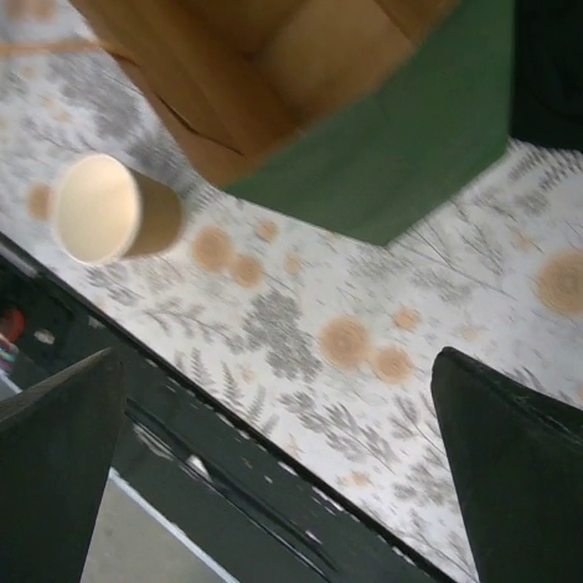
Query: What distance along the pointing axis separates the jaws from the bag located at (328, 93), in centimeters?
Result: 32.4 cm
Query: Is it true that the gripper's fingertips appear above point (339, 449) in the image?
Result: yes
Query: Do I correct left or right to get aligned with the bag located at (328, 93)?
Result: right
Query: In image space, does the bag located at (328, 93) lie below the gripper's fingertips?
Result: no
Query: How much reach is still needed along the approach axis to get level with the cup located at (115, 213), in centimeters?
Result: 23.3 cm
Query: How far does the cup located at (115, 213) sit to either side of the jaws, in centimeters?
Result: 12.8 cm left
